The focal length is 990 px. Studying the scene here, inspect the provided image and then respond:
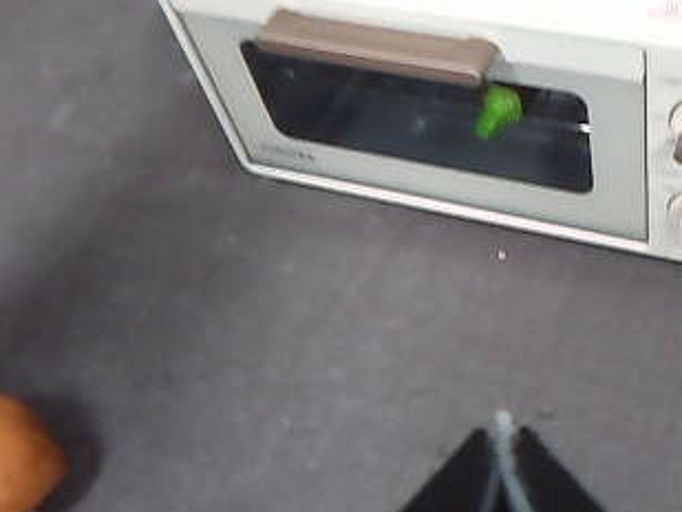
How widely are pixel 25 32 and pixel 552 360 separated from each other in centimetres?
58.1

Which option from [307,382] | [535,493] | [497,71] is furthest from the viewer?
[307,382]

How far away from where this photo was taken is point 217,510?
0.606 meters

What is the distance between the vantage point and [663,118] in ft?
1.663

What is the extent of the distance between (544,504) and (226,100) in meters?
0.595

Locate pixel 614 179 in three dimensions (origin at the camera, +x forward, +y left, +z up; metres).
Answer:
(0.567, -0.159, 0.045)

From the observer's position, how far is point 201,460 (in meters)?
0.629

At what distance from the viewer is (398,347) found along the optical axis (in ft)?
2.105

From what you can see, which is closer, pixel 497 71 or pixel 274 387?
pixel 497 71

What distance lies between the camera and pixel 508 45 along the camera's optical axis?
20.34 inches

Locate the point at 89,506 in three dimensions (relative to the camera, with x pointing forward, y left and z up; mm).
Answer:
(629, 148, -150)

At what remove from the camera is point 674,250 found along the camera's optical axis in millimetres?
593

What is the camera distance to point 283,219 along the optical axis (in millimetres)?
730

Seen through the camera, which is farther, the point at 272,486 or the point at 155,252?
the point at 155,252

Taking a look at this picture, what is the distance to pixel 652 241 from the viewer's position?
59.7 cm

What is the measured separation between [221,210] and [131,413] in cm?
16.6

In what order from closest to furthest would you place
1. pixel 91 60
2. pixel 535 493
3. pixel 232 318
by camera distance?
pixel 535 493
pixel 232 318
pixel 91 60

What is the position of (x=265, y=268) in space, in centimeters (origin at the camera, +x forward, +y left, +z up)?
(70.7, 5.1, -0.8)

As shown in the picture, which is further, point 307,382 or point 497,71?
point 307,382

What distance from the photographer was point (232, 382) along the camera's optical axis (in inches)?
25.88

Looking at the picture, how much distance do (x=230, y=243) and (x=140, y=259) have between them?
0.065m

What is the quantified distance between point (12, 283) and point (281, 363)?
218mm

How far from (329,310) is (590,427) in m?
0.193
